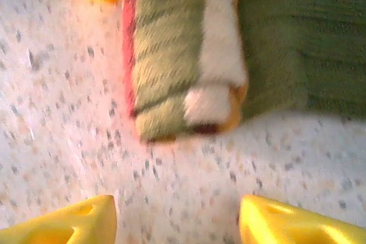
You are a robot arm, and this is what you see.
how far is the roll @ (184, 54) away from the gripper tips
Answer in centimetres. 5 centimetres
